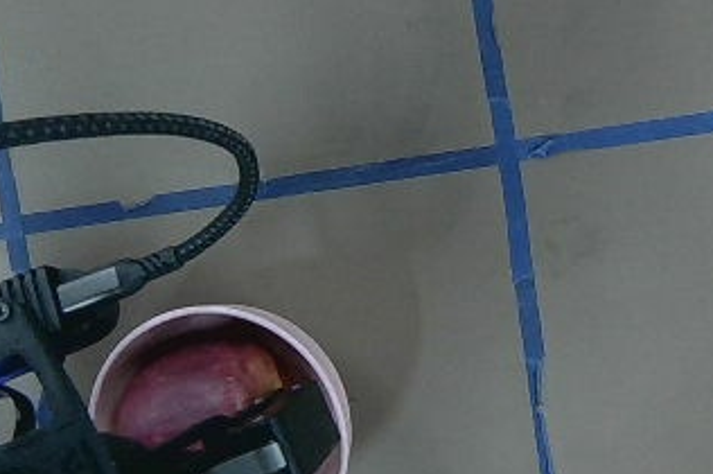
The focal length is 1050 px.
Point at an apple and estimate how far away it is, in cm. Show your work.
Pixel: (204, 378)
Edge pixels: (115, 415), (271, 355)
Apparent span = sqrt((271 - 115)^2 + (415 - 355)^2) = 167 px
Actual span: about 7.2 cm
Depth = focal length * actual span / apparent span = 1050 * 7.2 / 167 = 45.3 cm
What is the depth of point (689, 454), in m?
0.514
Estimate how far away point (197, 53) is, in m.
0.505
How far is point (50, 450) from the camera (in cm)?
28.9
